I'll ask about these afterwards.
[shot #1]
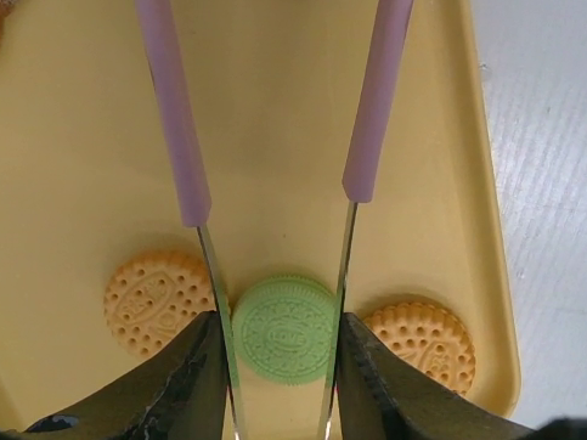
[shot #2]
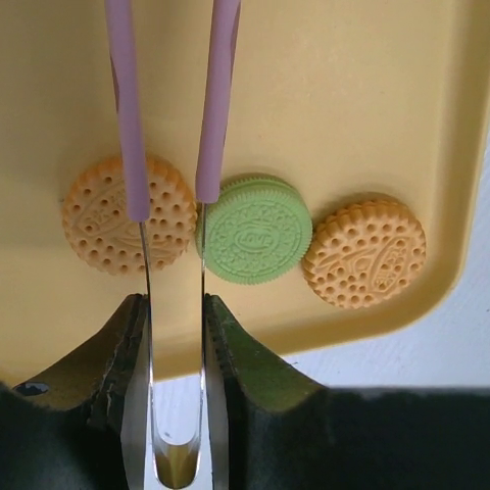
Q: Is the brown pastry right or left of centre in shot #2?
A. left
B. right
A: B
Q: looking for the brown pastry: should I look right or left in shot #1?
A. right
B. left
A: B
